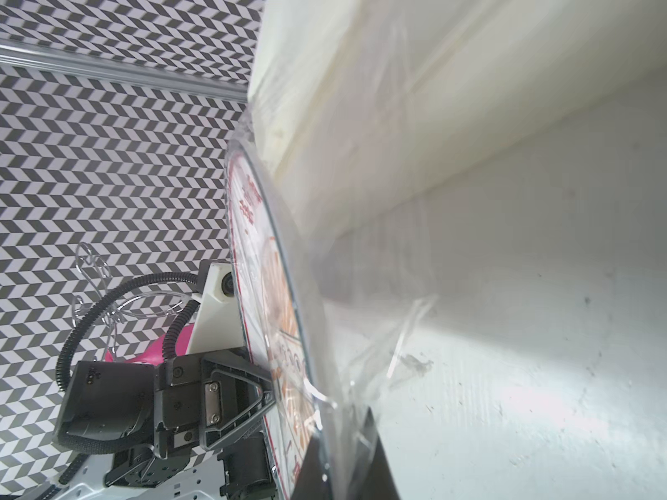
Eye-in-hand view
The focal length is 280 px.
From where this photo was taken, how far away is the spot at (39, 220)?
Approximately 54.2 cm

Report the depth value at the spot at (208, 353).
Approximately 20.4 cm

Tell me which of the spot at (21, 155) and the spot at (261, 410) is more distant from the lens.
The spot at (21, 155)

depth check: the spot at (41, 95) vs the spot at (199, 379), which is farther
The spot at (41, 95)

